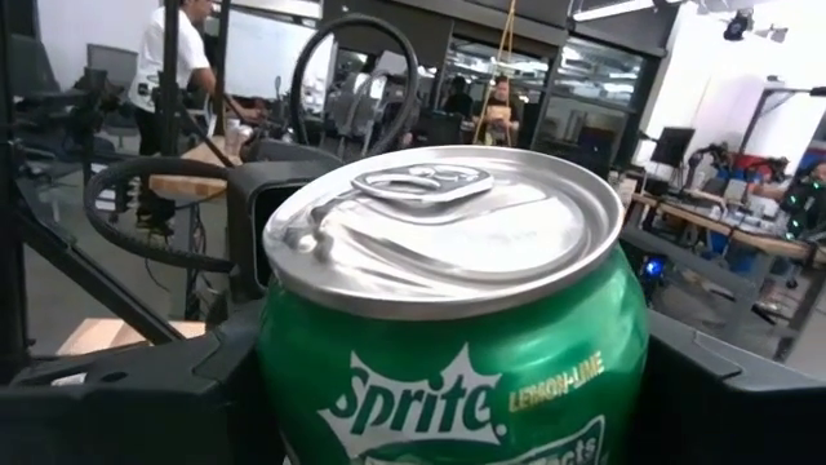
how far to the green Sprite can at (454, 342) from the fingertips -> My estimate: 6 centimetres.
